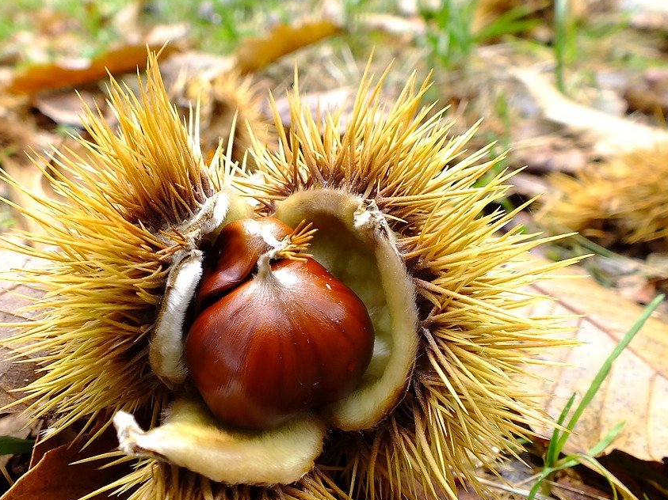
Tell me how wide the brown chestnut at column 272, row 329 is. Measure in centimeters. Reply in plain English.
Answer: The brown chestnut at column 272, row 329 measures 2.7 cm across.
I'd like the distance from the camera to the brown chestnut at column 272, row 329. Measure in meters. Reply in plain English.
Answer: In this image, the depth of the brown chestnut at column 272, row 329 is roughly 0.115 m.
